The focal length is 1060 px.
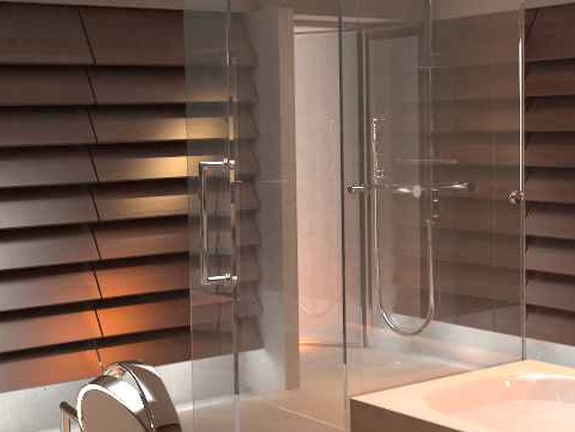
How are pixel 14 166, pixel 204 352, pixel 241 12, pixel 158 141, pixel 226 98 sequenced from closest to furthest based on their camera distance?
pixel 226 98 → pixel 204 352 → pixel 241 12 → pixel 14 166 → pixel 158 141

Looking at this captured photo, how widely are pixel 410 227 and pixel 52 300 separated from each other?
6.55 feet

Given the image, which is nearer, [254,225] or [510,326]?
[510,326]

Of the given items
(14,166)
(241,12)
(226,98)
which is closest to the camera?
(226,98)

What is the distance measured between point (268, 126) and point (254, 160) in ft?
0.51

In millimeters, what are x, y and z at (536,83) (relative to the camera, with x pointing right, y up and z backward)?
(1333, 715, -5859)

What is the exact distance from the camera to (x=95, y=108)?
510cm

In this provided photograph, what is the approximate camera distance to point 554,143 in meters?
5.84

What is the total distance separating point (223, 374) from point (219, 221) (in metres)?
0.51

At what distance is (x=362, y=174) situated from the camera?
3518mm

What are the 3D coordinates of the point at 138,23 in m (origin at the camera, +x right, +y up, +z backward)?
(-0.75, 0.97, -5.25)

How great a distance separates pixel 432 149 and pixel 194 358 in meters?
1.24

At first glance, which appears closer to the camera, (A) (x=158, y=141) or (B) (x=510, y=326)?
(B) (x=510, y=326)

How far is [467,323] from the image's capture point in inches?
153

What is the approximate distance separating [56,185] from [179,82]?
2.89ft

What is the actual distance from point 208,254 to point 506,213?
3.65ft

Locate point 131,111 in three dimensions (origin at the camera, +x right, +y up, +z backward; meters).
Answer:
(-0.78, 0.52, -5.21)

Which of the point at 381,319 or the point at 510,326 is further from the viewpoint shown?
the point at 510,326

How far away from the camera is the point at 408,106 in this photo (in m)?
3.64

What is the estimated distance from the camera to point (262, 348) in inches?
174

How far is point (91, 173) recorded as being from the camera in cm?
502

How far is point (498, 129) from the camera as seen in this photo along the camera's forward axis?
3927 mm

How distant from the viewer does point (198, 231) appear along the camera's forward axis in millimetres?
3940
